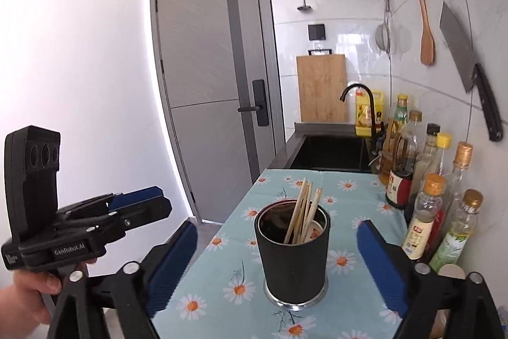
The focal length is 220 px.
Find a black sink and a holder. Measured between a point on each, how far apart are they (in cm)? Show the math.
Black sink: at (332, 152), depth ~ 114.0 cm
Holder: at (292, 256), depth ~ 26.3 cm
Offset across the image ~ 33.7 cm
Depth offset = 114.0 - 26.3 = 87.7 cm
Total distance = sqrt(offset across the image**2 + depth offset**2) = sqrt(33.7**2 + 87.7**2) = 94.0 cm
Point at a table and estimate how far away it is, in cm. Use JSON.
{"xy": [353, 313], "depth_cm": 29.2}
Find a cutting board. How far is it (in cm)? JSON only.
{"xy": [322, 87], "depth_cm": 107.0}
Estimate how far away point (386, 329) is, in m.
0.24
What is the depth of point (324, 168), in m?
1.19
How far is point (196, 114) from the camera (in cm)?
142.3
